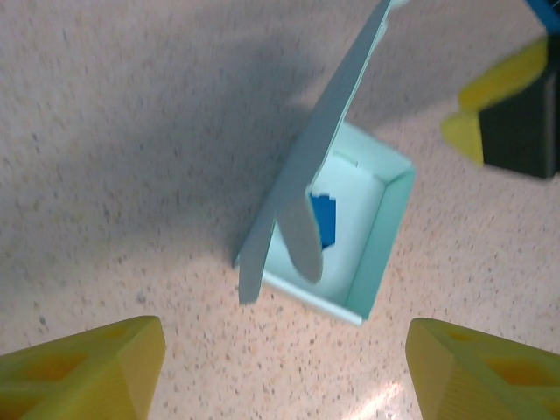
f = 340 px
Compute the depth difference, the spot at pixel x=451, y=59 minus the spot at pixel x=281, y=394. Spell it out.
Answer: Seventeen centimetres.
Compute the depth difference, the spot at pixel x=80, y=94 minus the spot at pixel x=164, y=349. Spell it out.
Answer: Nineteen centimetres.
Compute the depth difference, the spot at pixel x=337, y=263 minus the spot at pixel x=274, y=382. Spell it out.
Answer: Four centimetres.
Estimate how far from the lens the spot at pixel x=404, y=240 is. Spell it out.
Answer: Thirty-three centimetres.
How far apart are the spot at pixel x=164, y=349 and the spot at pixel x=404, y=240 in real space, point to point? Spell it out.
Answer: Twenty-eight centimetres.
